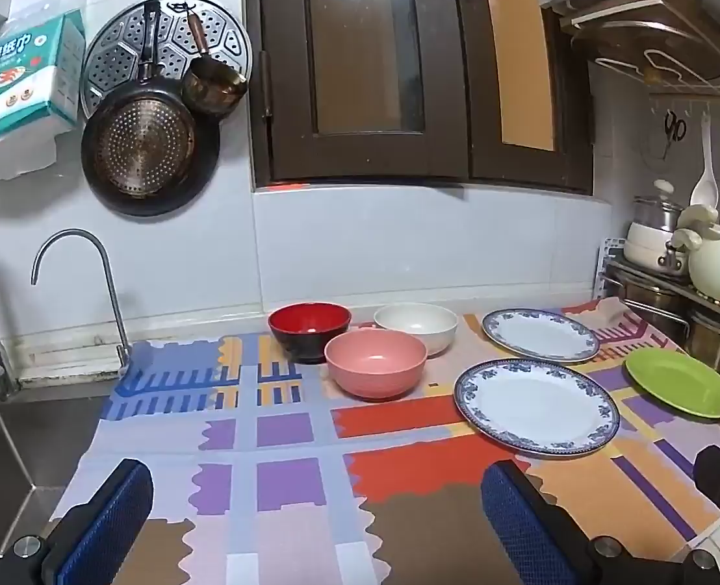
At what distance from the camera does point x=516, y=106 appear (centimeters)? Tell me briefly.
Looking through the camera, point x=516, y=106 is about 73.6 cm away.
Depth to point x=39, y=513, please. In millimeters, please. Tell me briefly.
The distance between the lens and point x=39, y=513 is 447 mm.
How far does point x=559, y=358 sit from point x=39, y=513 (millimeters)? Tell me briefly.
From point x=39, y=513 to point x=559, y=358 it is 920 mm.
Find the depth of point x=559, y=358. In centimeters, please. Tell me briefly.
The camera sees point x=559, y=358 at a depth of 55.8 cm.
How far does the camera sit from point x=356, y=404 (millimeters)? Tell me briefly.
Measured from the camera, point x=356, y=404 is 465 mm away.
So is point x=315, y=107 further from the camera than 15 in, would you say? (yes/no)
Yes
